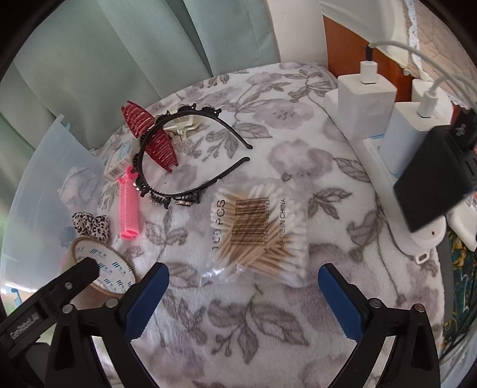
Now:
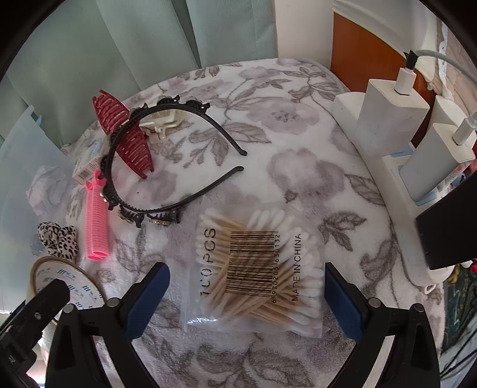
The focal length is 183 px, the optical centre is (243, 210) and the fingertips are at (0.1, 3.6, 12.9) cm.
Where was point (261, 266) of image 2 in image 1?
[257, 223]
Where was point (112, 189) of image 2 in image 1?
[143, 180]
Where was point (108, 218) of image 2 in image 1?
[139, 204]
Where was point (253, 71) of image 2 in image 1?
[258, 77]
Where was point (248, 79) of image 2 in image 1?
[254, 85]
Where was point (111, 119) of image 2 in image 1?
[138, 125]
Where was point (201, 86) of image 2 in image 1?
[214, 93]
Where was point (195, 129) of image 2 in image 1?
[210, 130]
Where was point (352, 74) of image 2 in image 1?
[344, 71]
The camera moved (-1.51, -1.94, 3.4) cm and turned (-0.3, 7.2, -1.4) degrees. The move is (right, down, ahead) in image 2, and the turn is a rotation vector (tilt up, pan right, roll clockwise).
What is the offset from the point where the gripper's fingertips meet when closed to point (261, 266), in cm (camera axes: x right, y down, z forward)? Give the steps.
In image 1: (257, 223)
Lens distortion: small
Without the rotation = (257, 223) rotated by (0.3, -7.2, 1.4) degrees = (234, 222)
Disparity in y = 222 − 266 = -44 px
Pixels from centre = 222 − 210 = 12 px
Depth = (focal length × move down − pixels from centre × move ahead) / disparity = (183 × (-1.94) − 12 × 3.4) / (-44) = (-355.02 − 40.8) / (-44) = -395.82 / (-44) = 9.0 cm
Right of the camera = (x − centre x) × depth / focal length = (261 − 243) × 9.0 / 183 = 0.9 cm
Down from the camera = (y − centre y) × depth / focal length = (266 − 210) × 9.0 / 183 = 2.8 cm
From the fingertips = (right, down, depth) − fingertips = (0.9, 2.8, 9.0) − (0.1, 3.6, 12.9) = (0.8, -0.8, -3.9) cm
Between the fingers? maybe
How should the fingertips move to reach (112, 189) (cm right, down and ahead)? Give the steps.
In image 1: (143, 180)
Lens distortion: too large to triangulate
Depth by eye ≈ 13.7 cm
Right of the camera ≈ -12.1 cm
Down from the camera ≈ -1.9 cm
From the fingertips = (right, down, depth) − fingertips = (-12.1, -1.9, 13.7) − (0.1, 3.6, 12.9) = (-12.2, -5.5, 0.8) cm
Between the fingers? no
